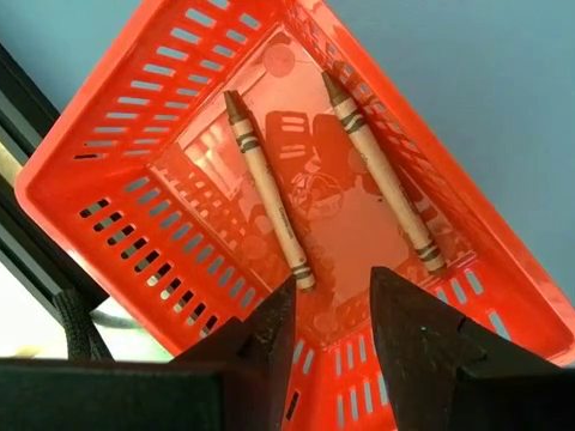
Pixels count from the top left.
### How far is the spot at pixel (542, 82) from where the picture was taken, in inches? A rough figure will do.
Its depth is about 5 inches.

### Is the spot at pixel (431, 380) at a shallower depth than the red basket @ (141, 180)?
yes

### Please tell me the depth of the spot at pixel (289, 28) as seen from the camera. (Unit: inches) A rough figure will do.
Close to 6 inches.

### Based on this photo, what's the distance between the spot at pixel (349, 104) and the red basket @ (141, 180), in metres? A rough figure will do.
Close to 0.09 metres.

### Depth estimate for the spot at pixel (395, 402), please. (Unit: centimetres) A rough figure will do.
Depth: 8 centimetres.

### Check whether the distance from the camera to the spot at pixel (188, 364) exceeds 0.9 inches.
yes

